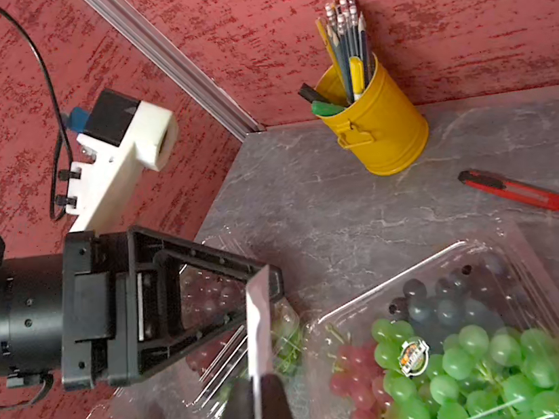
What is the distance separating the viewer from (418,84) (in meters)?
0.587

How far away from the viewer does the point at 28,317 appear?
222 millimetres

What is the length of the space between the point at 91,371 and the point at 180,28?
0.607 metres

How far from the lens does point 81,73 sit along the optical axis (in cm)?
69.0

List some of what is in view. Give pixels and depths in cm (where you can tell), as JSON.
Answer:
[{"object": "white sticker sheet", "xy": [258, 312]}, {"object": "red utility knife", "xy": [513, 190], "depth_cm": 44.7}, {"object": "yellow pencil cup", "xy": [375, 126], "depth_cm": 51.3}]

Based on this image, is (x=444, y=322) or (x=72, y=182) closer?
(x=72, y=182)

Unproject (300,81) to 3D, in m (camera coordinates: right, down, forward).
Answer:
(0.031, -0.187, 0.688)

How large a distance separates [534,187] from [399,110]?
15.4cm

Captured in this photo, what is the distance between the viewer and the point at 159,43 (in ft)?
2.448

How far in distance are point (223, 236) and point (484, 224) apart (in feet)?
1.044

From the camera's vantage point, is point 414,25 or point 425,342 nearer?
point 425,342

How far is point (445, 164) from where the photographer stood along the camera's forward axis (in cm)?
52.4

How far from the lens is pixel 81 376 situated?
205 millimetres

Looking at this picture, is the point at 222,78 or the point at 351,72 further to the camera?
the point at 222,78

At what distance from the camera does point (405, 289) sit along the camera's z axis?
1.327 ft

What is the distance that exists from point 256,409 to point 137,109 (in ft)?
0.665

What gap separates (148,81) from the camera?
0.766m

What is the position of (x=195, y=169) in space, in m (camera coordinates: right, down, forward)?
(-0.158, -0.074, 0.834)
